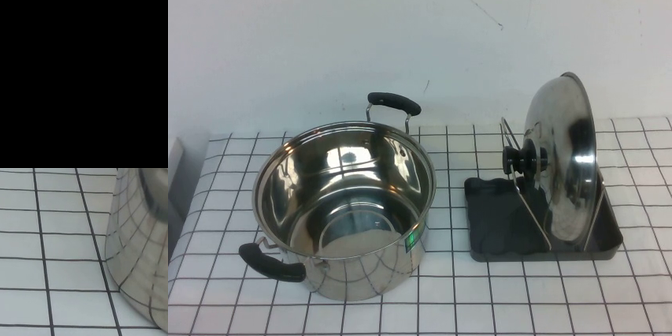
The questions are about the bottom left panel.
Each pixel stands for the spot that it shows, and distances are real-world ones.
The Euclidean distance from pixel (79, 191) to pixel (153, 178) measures 21.7 centimetres.
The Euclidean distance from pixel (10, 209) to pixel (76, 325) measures 16.8 centimetres.
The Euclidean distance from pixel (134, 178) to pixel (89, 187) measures 20.2 centimetres.
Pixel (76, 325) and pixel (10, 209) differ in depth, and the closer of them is pixel (76, 325).
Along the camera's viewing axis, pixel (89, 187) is 52.6 centimetres out.
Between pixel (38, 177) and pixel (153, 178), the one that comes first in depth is pixel (153, 178).
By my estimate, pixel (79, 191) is 51.4 centimetres from the camera.
